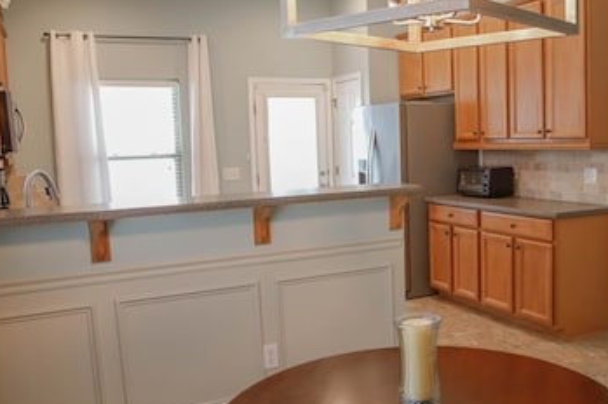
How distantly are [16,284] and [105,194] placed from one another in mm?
3597

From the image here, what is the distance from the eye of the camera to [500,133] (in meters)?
4.72

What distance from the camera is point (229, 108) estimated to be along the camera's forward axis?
6.51m

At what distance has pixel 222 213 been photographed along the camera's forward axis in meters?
2.95

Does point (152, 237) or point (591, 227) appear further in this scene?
point (591, 227)

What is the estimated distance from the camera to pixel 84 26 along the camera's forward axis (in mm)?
6093

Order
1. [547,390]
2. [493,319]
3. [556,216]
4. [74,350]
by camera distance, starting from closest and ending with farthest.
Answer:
[547,390] < [74,350] < [556,216] < [493,319]

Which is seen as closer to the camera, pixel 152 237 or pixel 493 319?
pixel 152 237

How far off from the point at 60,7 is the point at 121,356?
4.14m

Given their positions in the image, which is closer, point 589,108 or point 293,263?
point 293,263

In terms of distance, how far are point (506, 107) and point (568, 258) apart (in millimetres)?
1261

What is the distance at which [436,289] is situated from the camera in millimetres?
5326

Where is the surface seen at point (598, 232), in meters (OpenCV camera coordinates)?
(1.92, 0.20, 4.07)

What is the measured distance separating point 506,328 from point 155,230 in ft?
8.65

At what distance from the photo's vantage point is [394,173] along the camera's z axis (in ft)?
17.4

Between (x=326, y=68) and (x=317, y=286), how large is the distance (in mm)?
4088

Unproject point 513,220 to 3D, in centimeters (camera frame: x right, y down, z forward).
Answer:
(141, 12, 430)

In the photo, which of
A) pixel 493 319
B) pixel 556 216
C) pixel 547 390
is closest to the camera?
pixel 547 390

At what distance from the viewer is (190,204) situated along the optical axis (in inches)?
110

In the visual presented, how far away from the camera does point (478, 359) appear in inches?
76.5

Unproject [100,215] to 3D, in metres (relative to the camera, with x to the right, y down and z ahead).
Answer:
(-0.78, 0.05, 2.69)

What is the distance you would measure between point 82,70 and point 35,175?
289 cm

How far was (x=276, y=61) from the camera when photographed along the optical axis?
6.62m
